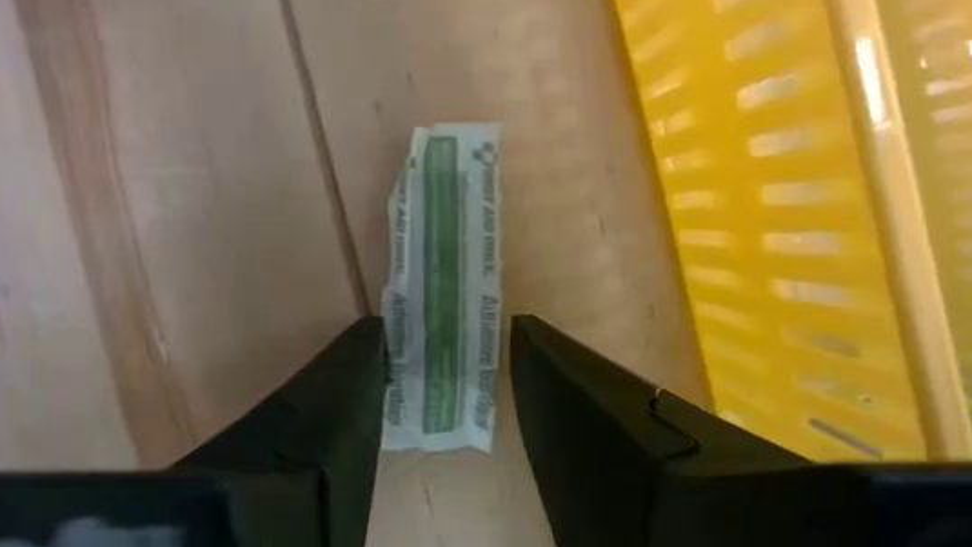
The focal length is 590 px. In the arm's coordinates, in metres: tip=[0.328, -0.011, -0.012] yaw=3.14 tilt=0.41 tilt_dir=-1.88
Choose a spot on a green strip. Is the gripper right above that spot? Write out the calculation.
Green strip: at (438, 169)
Spot straight below the gripper: (459, 347)
Gap right in the picture ≈ -0.005 m
Gap up in the picture ≈ 0.031 m
Picture right, in the arm's axes = (cos(yaw), sin(yaw)) = (cos(3.14), sin(3.14)) = (-1.000, 0.002)
Picture up, in the arm's axes = (-sin(yaw), cos(yaw)) = (-0.002, -1.000)
Move = gap right * picture right + gap up * picture up = -0.005 * (-1.000, 0.002) + 0.031 * (-0.002, -1.000) = (0.005, -0.031) m
Goal = tip + move = (0.328, -0.011) + (0.005, -0.031) = (0.333, -0.042) m
Distance to move = sqrt(0.005^2 + (-0.031)^2) = 0.031 m
Lined up (within 0.02 m)? 0.031 >= 0.02, so no
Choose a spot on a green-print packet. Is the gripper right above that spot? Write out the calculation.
Green-print packet: at (444, 289)
Spot straight below the gripper: (459, 347)
Gap right in the picture ≈ -0.004 m
Gap up in the picture ≈ 0.011 m
Picture right, in the arm's axes = (cos(yaw), sin(yaw)) = (cos(3.14), sin(3.14)) = (-1.000, 0.002)
Picture up, in the arm's axes = (-sin(yaw), cos(yaw)) = (-0.002, -1.000)
Move = gap right * picture right + gap up * picture up = -0.004 * (-1.000, 0.002) + 0.011 * (-0.002, -1.000) = (0.004, -0.011) m
Goal = tip + move = (0.328, -0.011) + (0.004, -0.011) = (0.332, -0.022) m
Distance to move = sqrt(0.004^2 + (-0.011)^2) = 0.012 m
Lined up (within 0.02 m)? 0.012 < 0.02, so yes
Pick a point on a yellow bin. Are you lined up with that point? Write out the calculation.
Yellow bin: at (802, 24)
Spot straight below the gripper: (459, 347)
Gap right in the picture ≈ 0.030 m
Gap up in the picture ≈ 0.042 m
Picture right, in the arm's axes = (cos(yaw), sin(yaw)) = (cos(3.14), sin(3.14)) = (-1.000, 0.002)
Picture up, in the arm's axes = (-sin(yaw), cos(yaw)) = (-0.002, -1.000)
Move = gap right * picture right + gap up * picture up = 0.030 * (-1.000, 0.002) + 0.042 * (-0.002, -1.000) = (-0.030, -0.042) m
Goal = tip + move = (0.328, -0.011) + (-0.030, -0.042) = (0.298, -0.053) m
Distance to move = sqrt((-0.030)^2 + (-0.042)^2) = 0.052 m
Lined up (within 0.02 m)? 0.052 >= 0.02, so no
